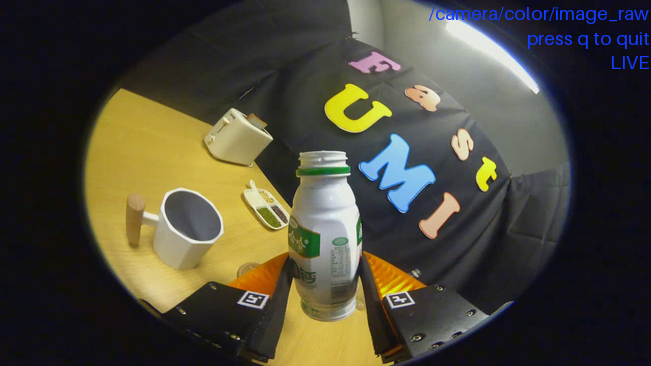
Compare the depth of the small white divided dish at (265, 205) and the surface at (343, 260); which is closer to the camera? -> The surface at (343, 260)
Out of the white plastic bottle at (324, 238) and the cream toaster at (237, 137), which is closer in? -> The white plastic bottle
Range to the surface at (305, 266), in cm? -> 10.4 centimetres
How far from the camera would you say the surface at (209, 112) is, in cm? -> 78.8 centimetres
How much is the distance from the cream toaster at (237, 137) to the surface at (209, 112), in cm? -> 68.6 centimetres
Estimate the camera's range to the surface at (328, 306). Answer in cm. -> 11.0 centimetres
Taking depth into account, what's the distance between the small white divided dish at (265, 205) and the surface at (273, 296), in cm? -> 45.6 centimetres
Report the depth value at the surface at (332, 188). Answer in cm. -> 10.6 centimetres
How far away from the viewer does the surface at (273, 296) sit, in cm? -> 7.2 centimetres
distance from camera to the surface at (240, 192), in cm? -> 46.7 centimetres
